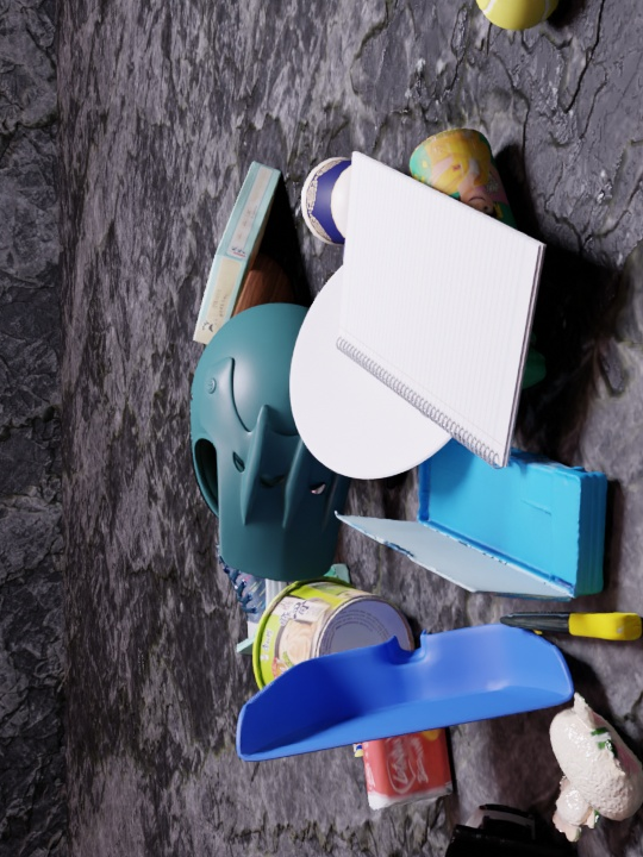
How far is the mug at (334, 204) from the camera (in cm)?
104.6
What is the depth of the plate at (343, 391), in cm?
97.2
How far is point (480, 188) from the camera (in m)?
0.82
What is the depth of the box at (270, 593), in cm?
124.4
